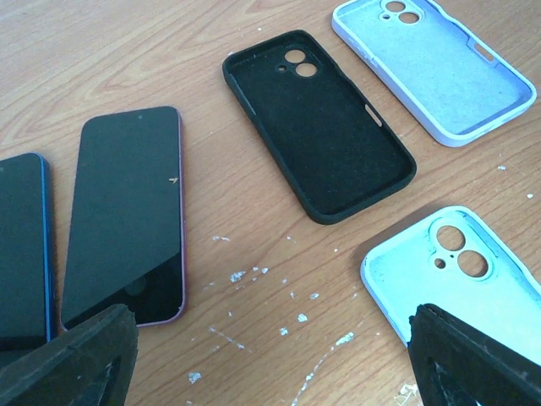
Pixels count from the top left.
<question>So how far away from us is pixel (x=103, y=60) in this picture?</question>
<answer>Estimated at 27.3 cm.</answer>
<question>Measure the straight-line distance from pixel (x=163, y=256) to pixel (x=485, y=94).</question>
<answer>roughly 24.5 cm</answer>
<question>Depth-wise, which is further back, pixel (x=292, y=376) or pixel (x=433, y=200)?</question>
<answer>It would be pixel (x=433, y=200).</answer>
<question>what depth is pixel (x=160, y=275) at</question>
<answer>18.6 cm, roughly.</answer>
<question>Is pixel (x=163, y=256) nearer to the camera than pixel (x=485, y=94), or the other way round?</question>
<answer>That's pixel (x=163, y=256).</answer>
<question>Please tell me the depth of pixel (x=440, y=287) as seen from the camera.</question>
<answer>Roughly 18.1 cm from the viewpoint.</answer>
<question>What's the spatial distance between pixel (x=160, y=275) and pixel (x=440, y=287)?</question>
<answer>About 15.6 cm.</answer>
